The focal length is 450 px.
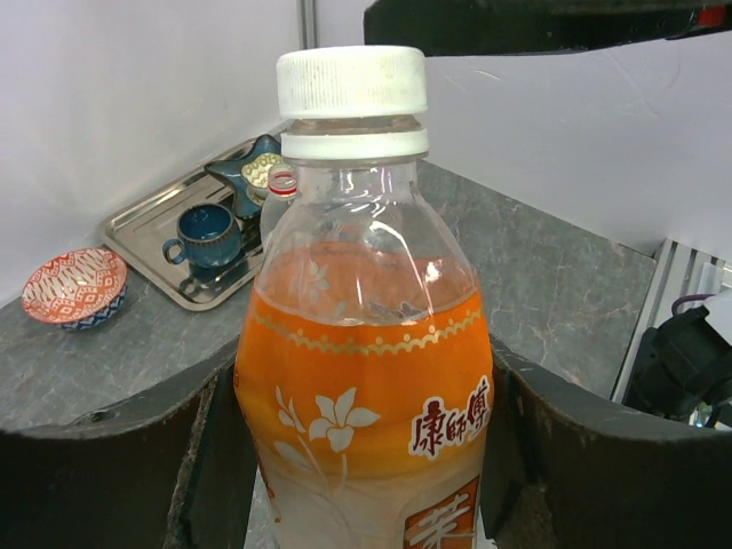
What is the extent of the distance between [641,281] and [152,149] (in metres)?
0.780

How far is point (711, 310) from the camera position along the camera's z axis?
42.9 centimetres

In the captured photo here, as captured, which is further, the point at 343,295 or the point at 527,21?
the point at 527,21

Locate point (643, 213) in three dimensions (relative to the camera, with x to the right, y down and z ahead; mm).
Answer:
(438, -102, 718)

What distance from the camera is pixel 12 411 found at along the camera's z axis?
492 mm

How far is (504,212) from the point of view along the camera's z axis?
756 millimetres

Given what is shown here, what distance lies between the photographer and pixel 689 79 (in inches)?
22.83

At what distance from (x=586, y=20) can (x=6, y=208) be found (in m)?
0.682

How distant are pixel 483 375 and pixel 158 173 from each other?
0.768 m

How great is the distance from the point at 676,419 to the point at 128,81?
82.5 centimetres

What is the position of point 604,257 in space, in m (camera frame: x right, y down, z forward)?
(0.362, -0.028, 0.696)

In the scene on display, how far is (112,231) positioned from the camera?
2.202 ft

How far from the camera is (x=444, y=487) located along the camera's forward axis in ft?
0.296

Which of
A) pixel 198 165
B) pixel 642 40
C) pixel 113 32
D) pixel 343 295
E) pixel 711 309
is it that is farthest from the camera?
pixel 198 165

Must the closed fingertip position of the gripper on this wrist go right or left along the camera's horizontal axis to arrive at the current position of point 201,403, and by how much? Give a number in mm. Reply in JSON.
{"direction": "left", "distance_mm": 31}

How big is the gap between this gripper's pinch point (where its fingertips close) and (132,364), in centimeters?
49.1

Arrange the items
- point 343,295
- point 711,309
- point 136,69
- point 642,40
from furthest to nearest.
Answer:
1. point 136,69
2. point 711,309
3. point 642,40
4. point 343,295

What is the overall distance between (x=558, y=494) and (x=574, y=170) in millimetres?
758

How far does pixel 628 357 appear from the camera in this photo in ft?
1.885

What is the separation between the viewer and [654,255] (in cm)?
73.2

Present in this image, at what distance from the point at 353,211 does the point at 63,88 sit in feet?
2.124

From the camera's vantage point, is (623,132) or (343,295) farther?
(623,132)

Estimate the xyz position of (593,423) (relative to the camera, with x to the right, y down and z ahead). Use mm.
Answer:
(34, 23, 70)

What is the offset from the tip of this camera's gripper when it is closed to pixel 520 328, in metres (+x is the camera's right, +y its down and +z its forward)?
(0.200, 0.052, 0.450)

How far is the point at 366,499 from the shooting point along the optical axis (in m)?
0.087

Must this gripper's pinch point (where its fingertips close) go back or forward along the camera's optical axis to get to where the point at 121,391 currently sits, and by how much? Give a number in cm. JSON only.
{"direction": "forward", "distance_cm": 36.3}
